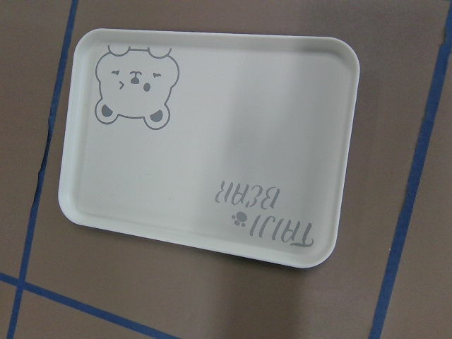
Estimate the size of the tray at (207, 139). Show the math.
Actual size ≈ 30.7 cm
Edges: (67, 118), (346, 156)
Size in pixels = sqrt((346 - 67)^2 + (156 - 118)^2) = 282 px
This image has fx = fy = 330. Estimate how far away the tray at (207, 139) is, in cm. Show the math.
Depth = focal length * actual size / size in pixels = 330 * 30.7 / 282 = 35.9 cm
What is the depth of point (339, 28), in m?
0.32
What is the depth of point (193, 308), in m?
0.35
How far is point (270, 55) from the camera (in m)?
0.33
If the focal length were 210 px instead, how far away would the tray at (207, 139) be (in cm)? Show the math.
Depth = focal length * actual size / size in pixels = 210 * 30.7 / 282 = 22.9 cm
